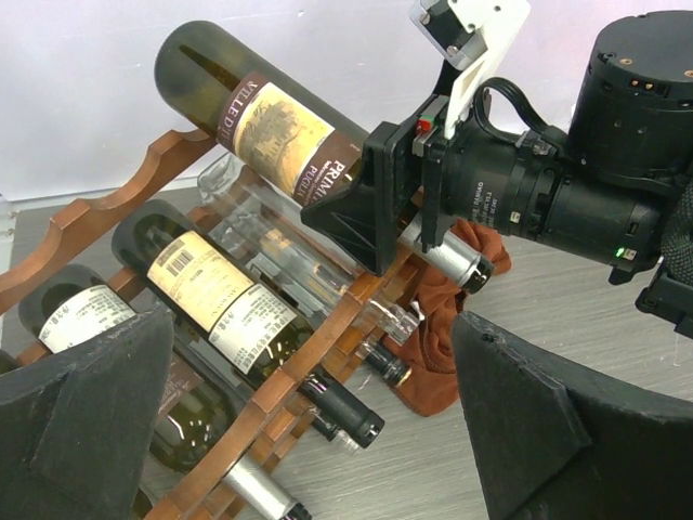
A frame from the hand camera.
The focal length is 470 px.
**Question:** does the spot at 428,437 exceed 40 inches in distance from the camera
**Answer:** No

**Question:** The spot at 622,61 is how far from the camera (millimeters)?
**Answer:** Approximately 193 millimeters.

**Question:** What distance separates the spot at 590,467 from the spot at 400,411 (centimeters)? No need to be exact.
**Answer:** Around 49 centimeters, point to point.

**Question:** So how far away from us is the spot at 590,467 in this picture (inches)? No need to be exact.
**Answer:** It's 3 inches away.

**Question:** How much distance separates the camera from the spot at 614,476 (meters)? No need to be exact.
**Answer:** Close to 0.07 meters.

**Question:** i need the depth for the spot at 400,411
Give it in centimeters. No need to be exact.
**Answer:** It's 55 centimeters away.

